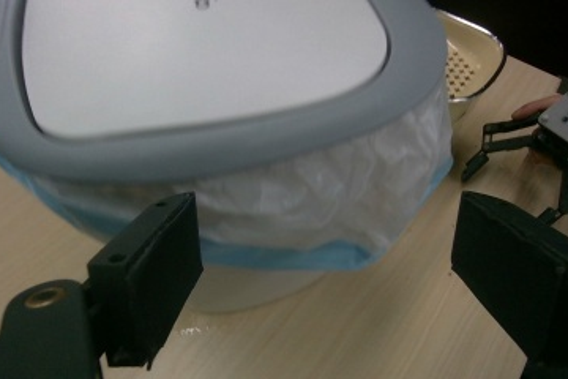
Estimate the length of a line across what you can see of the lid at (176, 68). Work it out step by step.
Real size ≈ 14.2 cm
Edge pixels: (24, 68), (377, 68)
Size in the image = 377 - 24 = 353 px
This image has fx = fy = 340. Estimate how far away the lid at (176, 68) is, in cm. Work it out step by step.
Distance from the camera = focal length * real size / size in the image = 340 * 14.2 / 353 = 13.7 cm
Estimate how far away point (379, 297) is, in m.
0.339
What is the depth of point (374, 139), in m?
0.139
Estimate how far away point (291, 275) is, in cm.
31.5
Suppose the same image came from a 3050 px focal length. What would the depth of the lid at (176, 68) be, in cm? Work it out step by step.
Distance from the camera = focal length * real size / size in the image = 3050 * 14.2 / 353 = 122.7 cm
